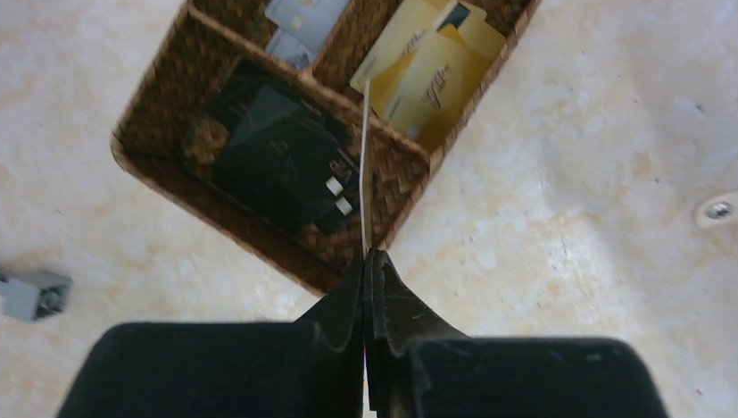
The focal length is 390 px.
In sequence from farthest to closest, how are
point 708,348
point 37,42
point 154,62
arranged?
point 37,42 → point 708,348 → point 154,62

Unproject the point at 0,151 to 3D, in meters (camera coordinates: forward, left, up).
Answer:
(0.349, 0.334, 0.052)

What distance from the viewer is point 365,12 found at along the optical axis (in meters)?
0.258

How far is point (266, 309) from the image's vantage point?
325mm

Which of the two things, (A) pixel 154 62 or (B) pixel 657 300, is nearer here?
(A) pixel 154 62

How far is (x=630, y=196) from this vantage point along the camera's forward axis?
28.9 centimetres

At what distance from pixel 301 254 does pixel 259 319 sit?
0.250 ft

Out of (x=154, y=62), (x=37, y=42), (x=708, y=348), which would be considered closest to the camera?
(x=154, y=62)

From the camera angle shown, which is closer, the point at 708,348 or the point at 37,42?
the point at 708,348

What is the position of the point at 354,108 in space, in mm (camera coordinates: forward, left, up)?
(231, 8, 60)

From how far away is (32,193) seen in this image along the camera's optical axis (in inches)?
13.66

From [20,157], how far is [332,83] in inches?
11.81

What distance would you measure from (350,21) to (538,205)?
0.192 m

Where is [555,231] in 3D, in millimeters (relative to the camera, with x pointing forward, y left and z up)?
(296, -144, -18)

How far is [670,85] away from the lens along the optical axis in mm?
283

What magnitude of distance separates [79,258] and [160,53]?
215 millimetres

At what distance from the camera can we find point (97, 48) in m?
0.336

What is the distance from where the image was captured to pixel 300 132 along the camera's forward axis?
0.997 ft

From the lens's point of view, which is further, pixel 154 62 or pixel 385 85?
pixel 385 85

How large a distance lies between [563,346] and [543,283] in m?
0.293

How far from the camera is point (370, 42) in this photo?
0.297 meters

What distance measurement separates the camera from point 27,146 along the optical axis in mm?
346

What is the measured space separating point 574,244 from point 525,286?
0.162 feet
